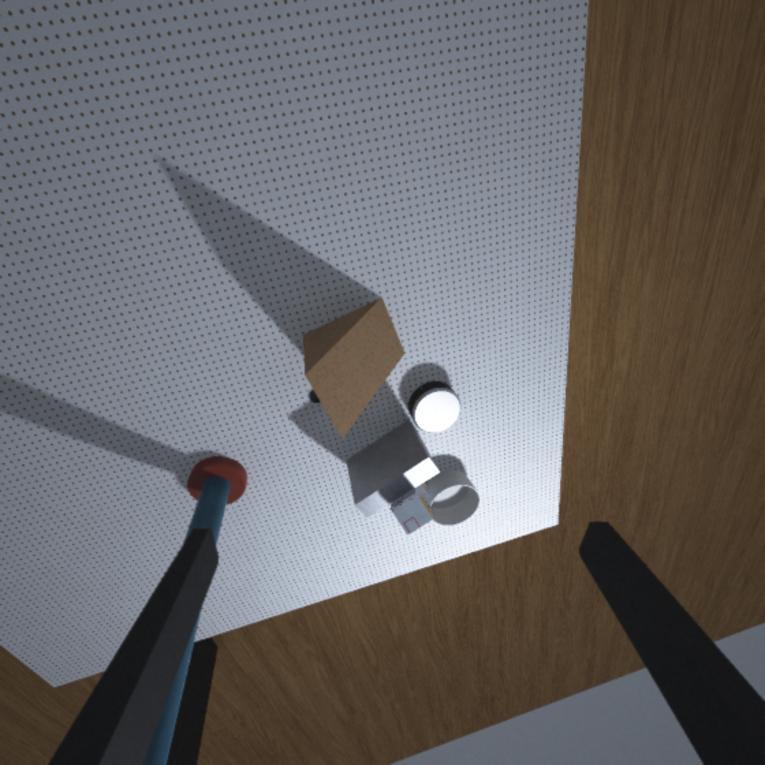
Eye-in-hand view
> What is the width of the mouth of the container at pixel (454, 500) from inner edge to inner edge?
Approx. 0.097 m
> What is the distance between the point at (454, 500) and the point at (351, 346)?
Approx. 0.434 m
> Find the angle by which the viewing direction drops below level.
Approx. 62 deg
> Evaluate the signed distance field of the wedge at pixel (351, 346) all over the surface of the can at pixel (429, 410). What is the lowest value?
Approx. 0.064 m
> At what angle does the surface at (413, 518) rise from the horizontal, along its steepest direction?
Approx. 28 deg
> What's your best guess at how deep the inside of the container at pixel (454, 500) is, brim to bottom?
Approx. 0.043 m
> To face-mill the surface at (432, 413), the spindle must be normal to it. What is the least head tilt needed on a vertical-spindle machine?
Approx. 0 deg
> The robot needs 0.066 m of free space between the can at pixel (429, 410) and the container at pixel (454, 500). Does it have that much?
Yes
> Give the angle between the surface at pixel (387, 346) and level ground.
Approx. 49 deg
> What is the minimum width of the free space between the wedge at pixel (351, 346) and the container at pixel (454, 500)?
Approx. 0.259 m
